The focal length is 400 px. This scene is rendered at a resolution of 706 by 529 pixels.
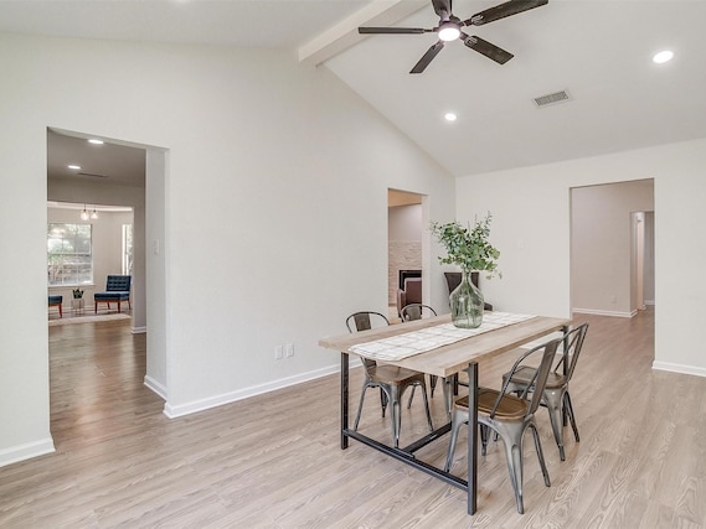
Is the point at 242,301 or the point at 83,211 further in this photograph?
the point at 83,211

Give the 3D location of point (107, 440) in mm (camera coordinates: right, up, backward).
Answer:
(-1673, -1202, -2735)

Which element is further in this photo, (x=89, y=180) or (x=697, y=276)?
(x=89, y=180)

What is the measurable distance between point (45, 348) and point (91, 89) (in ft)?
5.71

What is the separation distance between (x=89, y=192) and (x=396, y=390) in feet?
20.3

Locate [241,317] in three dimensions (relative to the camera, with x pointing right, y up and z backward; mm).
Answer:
(-973, -467, -3480)

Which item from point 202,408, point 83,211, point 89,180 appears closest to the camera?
point 202,408

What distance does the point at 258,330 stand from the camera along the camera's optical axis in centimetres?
360

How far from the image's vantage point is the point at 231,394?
3.42m

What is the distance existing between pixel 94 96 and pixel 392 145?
312 cm

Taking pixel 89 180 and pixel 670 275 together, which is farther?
pixel 89 180

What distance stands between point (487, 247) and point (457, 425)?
114cm

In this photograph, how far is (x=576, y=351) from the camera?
243cm

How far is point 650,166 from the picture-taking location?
4.26 m

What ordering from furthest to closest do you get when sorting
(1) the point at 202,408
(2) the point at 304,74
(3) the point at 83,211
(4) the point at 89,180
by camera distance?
1. (3) the point at 83,211
2. (4) the point at 89,180
3. (2) the point at 304,74
4. (1) the point at 202,408

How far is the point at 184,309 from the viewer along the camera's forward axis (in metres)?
3.15

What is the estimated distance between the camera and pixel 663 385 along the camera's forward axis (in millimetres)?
3671

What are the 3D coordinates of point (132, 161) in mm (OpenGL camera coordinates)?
(-2788, 1302, -5065)

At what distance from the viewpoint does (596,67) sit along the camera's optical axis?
3293 millimetres

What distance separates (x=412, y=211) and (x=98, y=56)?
305 inches

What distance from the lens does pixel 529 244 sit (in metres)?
5.24

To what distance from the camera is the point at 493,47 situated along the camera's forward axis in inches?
102

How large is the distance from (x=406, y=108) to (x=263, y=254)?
2.36 meters
